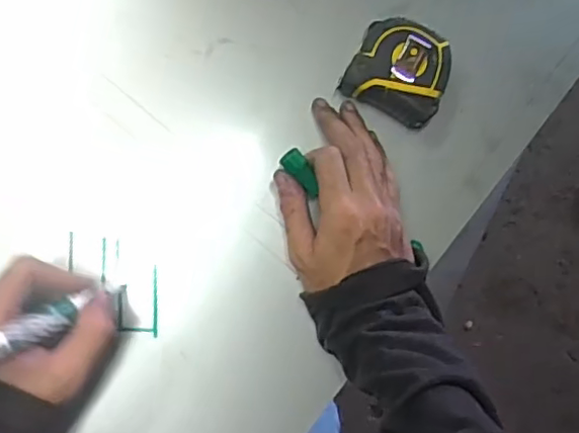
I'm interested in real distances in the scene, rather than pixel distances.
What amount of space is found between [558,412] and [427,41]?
1137 mm

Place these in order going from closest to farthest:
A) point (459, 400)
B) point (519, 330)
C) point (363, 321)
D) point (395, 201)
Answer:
point (459, 400) < point (363, 321) < point (395, 201) < point (519, 330)

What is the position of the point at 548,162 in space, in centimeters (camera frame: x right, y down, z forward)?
(55.8, -11.7, 132.4)

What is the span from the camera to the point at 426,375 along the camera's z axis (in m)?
0.370

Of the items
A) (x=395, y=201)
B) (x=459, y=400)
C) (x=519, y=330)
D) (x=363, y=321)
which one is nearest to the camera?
(x=459, y=400)

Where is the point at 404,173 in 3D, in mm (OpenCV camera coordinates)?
(91, -34, 485)

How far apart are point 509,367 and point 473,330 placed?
0.111 m

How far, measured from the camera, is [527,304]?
51.06 inches

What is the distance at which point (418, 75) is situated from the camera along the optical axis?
0.450 meters

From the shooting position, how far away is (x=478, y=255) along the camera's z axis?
51.38 inches

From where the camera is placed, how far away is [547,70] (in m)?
0.492

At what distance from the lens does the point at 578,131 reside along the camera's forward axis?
4.382 ft

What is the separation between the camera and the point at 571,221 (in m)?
1.332

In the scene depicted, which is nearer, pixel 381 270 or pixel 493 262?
pixel 381 270

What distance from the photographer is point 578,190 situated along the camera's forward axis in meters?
1.338

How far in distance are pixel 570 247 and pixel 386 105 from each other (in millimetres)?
1047

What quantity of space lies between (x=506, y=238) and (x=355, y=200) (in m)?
0.998

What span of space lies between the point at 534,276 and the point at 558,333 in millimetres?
128

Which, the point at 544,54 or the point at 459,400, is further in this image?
the point at 544,54

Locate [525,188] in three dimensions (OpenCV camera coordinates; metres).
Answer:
(0.510, -0.060, 1.325)

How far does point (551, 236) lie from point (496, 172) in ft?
3.086

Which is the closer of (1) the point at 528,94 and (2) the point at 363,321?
(2) the point at 363,321

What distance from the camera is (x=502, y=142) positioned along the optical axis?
486 millimetres
